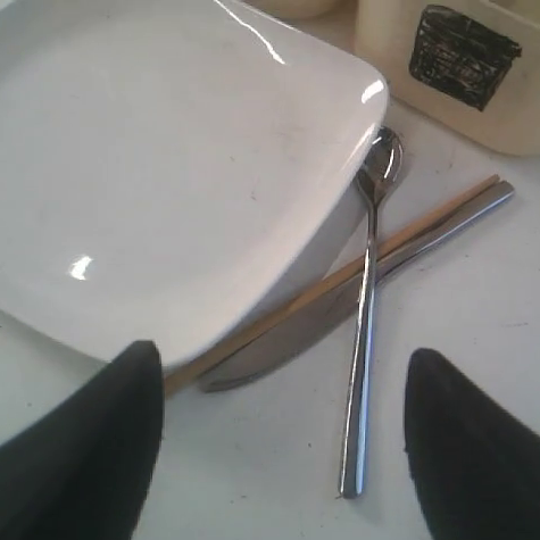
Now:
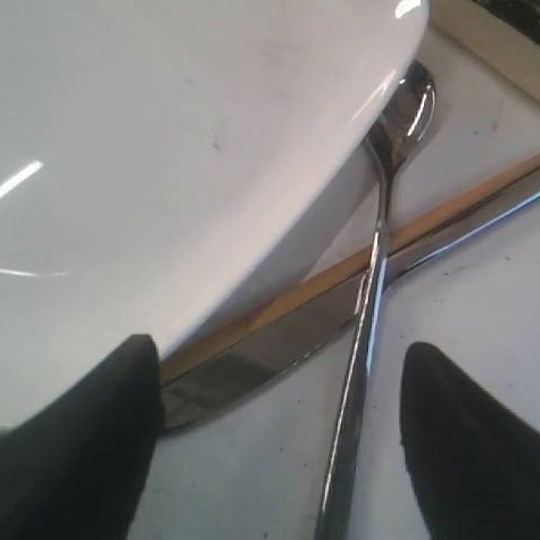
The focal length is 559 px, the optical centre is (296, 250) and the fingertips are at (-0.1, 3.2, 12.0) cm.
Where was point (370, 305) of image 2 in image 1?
[368, 294]
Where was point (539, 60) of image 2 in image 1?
[473, 116]
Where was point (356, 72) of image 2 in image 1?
[342, 139]
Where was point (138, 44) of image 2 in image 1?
[194, 136]
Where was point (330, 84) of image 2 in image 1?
[325, 149]
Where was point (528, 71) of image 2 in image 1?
[467, 123]
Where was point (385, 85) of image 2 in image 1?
[362, 146]
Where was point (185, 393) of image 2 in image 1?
[247, 357]
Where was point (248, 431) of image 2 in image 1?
[291, 380]
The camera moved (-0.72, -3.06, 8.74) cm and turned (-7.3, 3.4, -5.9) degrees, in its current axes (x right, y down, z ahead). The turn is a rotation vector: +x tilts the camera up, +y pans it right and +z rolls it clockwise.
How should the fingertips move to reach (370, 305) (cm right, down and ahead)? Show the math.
Match in image 1: (368, 294)
Lens distortion: small
Without the rotation = (368, 294) rotated by (7.3, -3.4, 5.9) degrees = (333, 228)
Parallax in y = 228 - 305 = -77 px
Pixels from centre = 228 - 250 = -22 px
Depth = (focal length * move down - pixels from centre * move ahead) / parallax = (559 * (-3.06) - (-22) * 8.74) / (-77) = (-1710.54 - (-192.28)) / (-77) = -1518.26 / (-77) = 19.7 cm
Right of the camera = (x - centre x) * depth / focal length = (370 - 296) * 19.7 / 559 = 2.6 cm
Down from the camera = (y - centre y) * depth / focal length = (305 - 250) * 19.7 / 559 = 1.9 cm
Offset = (right, down, depth) - fingertips = (2.6, 1.9, 19.7) - (-0.1, 3.2, 12.0) = (2.7, -1.3, 7.7) cm
Between the fingers? no
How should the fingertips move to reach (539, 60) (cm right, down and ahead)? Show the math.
Match in image 1: (473, 116)
Lens distortion: small
Without the rotation = (473, 116) rotated by (7.3, -3.4, 5.9) degrees = (460, 59)
Parallax in x = 460 - 539 = -79 px
Pixels from centre = 460 - 296 = 164 px
Depth = (focal length * move right - pixels from centre * move ahead) / parallax = (559 * (-0.72) - 164 * 8.74) / (-79) = (-402.48 - 1433.36) / (-79) = -1835.84 / (-79) = 23.2 cm
Right of the camera = (x - centre x) * depth / focal length = (539 - 296) * 23.2 / 559 = 10.1 cm
Down from the camera = (y - centre y) * depth / focal length = (60 - 250) * 23.2 / 559 = -7.9 cm
Offset = (right, down, depth) - fingertips = (10.1, -7.9, 23.2) - (-0.1, 3.2, 12.0) = (10.2, -11.1, 11.2) cm
Between the fingers? no
